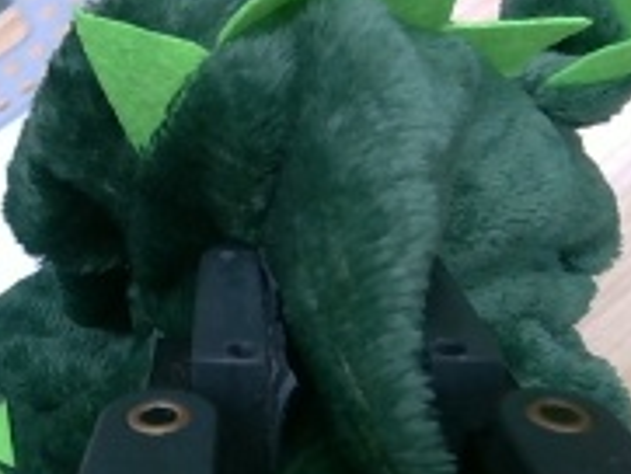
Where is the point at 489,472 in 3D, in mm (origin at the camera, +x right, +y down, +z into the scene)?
(16, 22, 73)

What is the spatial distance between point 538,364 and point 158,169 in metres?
0.053

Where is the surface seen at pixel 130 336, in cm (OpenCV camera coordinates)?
(-3.3, 1.8, 13.2)

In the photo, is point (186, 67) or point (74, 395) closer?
point (186, 67)

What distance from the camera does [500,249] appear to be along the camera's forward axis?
0.104 m

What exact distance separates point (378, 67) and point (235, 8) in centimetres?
2.1

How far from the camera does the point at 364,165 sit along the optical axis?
80 mm

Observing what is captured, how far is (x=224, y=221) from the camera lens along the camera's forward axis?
95 millimetres

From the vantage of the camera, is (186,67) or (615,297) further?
(615,297)

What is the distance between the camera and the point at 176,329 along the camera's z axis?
0.340 feet

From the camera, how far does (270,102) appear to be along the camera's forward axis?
87 millimetres

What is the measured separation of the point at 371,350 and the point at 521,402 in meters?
0.015

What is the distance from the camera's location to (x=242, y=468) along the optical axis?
0.252 ft

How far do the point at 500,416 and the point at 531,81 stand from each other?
0.062m

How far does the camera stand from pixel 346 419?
0.253ft

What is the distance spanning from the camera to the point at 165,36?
90 millimetres

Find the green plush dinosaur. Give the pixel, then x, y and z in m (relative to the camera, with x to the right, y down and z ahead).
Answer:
(332, 169), at (0.002, -0.007, 0.082)

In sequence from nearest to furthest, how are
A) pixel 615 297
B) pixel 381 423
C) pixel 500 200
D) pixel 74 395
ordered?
pixel 381 423 < pixel 500 200 < pixel 74 395 < pixel 615 297
